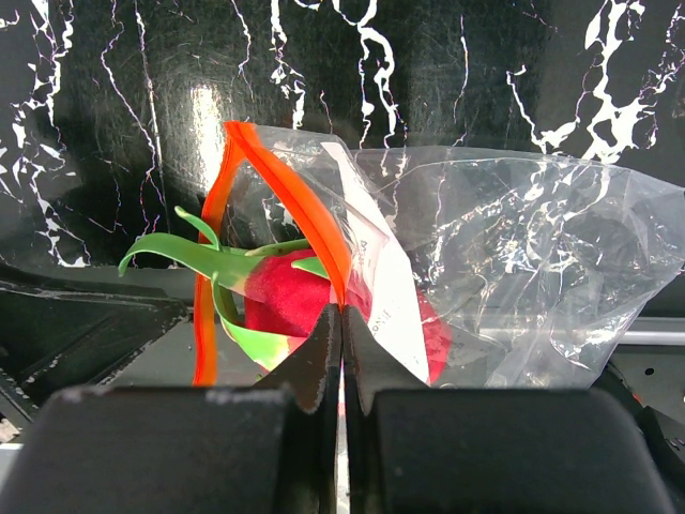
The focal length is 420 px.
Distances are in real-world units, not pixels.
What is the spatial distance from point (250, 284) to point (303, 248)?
0.044 m

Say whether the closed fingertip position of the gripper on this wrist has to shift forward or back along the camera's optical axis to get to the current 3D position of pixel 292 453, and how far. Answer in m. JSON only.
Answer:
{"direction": "back", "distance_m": 0.108}

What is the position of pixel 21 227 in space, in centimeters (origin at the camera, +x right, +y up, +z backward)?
(-21.8, 2.3, -27.8)

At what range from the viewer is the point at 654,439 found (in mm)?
197

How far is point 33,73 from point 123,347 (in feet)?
0.559

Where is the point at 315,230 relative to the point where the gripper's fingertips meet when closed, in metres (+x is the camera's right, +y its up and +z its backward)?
(-0.011, 0.031, -0.015)

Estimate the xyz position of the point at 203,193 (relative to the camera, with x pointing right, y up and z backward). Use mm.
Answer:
(-90, 43, -264)

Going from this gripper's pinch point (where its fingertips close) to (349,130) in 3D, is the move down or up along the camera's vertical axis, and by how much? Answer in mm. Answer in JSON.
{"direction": "up", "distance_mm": 96}

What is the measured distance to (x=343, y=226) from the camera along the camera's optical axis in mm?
181

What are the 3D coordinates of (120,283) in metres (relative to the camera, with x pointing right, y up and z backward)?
(-0.159, -0.015, -0.293)

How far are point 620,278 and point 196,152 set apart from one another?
281 millimetres

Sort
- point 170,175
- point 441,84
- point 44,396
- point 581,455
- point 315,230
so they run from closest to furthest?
1. point 581,455
2. point 315,230
3. point 44,396
4. point 441,84
5. point 170,175

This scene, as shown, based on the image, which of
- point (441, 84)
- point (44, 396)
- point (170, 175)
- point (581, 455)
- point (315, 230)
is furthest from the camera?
point (170, 175)

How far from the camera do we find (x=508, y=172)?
24.9cm

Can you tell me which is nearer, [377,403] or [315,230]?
[377,403]

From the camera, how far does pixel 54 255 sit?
0.934 feet

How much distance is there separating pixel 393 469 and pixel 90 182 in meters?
0.294

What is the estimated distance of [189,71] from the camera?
0.237 m

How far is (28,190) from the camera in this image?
26.8 centimetres

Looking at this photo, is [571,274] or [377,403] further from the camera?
[571,274]

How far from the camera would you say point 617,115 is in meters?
0.236

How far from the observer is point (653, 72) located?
0.227m

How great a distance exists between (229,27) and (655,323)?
0.330 m

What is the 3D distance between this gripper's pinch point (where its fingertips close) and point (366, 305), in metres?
0.021

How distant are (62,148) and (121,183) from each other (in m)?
0.040

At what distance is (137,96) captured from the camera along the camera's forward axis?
0.799ft

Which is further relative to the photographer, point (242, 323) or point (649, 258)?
point (649, 258)
